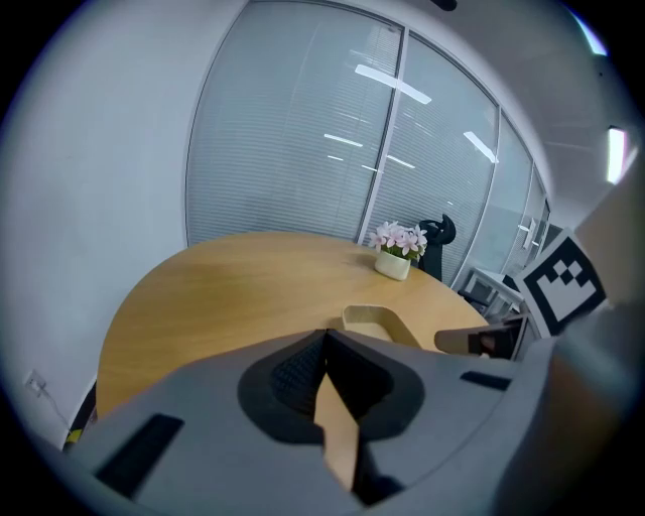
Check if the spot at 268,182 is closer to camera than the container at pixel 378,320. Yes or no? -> no
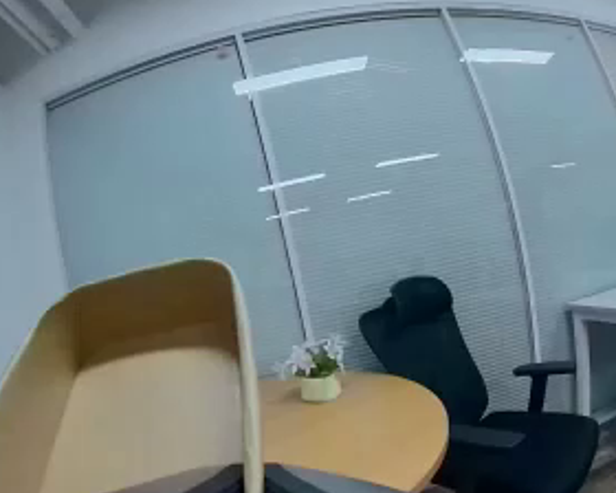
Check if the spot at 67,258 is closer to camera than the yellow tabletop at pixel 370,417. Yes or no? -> no
